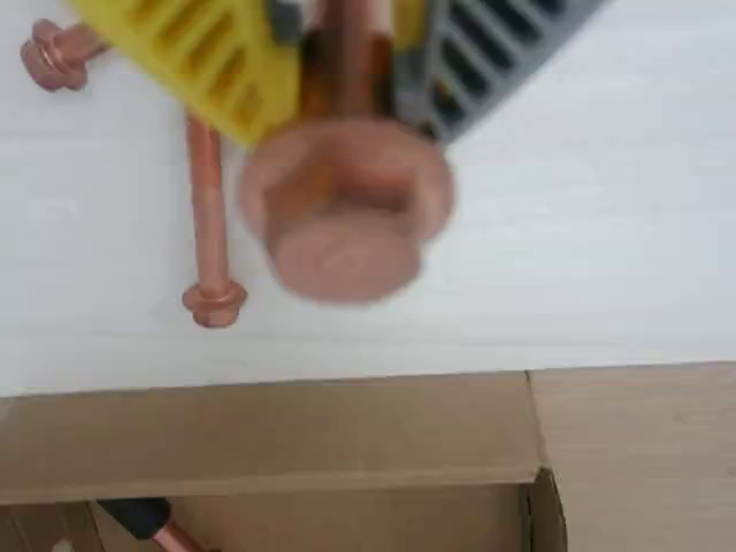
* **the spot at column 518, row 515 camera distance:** 24.3 cm.
